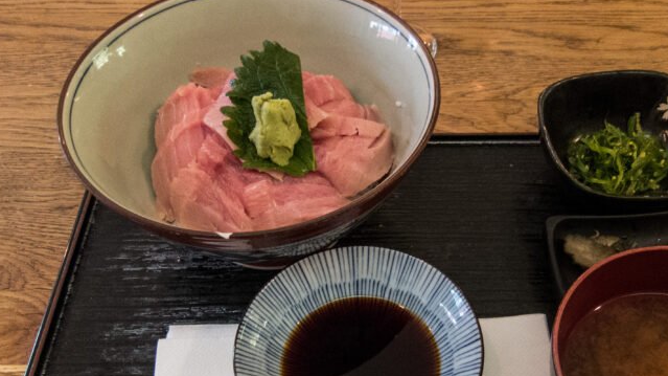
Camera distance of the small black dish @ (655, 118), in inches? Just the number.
18.8

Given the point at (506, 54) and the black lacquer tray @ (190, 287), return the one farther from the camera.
point at (506, 54)

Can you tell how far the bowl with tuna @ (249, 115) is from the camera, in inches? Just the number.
16.8

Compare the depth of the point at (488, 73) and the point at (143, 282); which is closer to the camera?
point at (143, 282)

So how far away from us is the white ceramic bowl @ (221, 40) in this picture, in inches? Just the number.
18.3

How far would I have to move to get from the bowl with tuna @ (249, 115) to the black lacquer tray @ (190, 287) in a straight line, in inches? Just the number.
3.4

